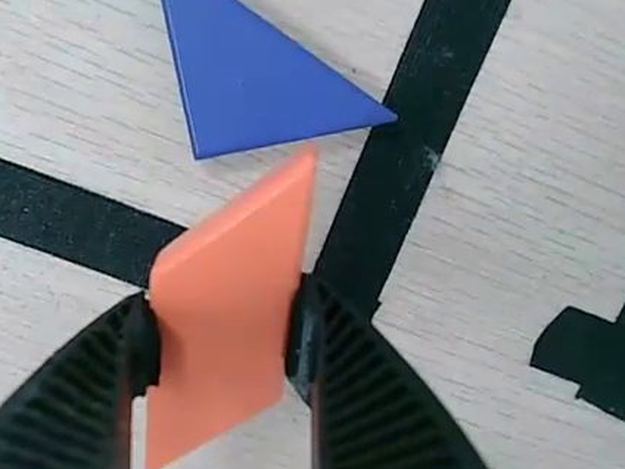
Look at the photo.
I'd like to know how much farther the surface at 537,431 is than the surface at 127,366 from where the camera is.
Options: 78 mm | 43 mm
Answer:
78 mm
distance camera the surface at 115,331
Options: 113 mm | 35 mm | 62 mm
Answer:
113 mm
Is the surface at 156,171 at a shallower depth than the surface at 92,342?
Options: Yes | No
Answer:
No
